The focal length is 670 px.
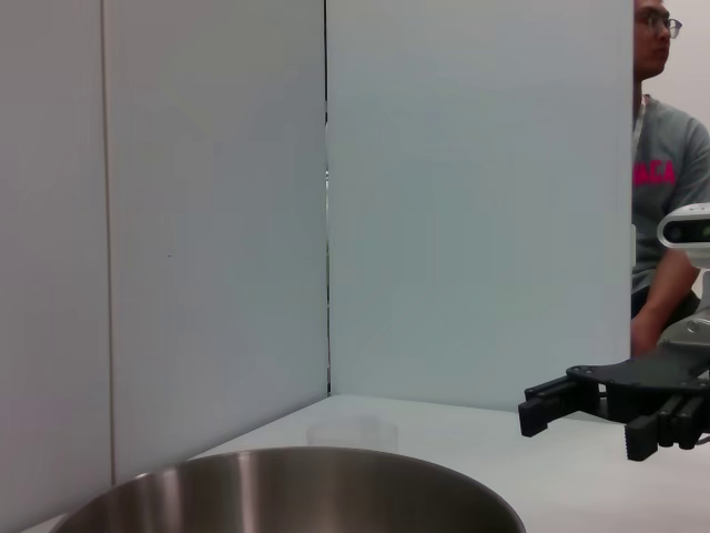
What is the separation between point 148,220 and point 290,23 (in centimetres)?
37.3

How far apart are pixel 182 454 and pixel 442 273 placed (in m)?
0.398

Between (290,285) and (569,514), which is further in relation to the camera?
(290,285)

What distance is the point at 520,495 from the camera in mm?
588

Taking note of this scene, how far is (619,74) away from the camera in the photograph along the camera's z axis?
79.2 centimetres

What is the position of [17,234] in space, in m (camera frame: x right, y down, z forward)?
(-0.253, -0.026, 0.522)

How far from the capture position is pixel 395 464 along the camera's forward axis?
0.402m

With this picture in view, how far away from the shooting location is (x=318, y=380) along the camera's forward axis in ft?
3.082

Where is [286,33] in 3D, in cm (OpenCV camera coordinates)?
(-7.8, -30.1, 86.8)

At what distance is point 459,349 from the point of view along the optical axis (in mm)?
884

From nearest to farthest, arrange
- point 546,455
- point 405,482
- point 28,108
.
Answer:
point 405,482 → point 28,108 → point 546,455

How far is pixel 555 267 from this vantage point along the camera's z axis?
82.7cm

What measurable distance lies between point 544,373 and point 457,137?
0.319m

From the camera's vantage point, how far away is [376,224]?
0.931 meters

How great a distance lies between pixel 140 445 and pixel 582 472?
41.8 centimetres

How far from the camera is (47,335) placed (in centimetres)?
54.7

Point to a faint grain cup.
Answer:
[352, 434]

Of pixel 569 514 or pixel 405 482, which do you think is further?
pixel 569 514
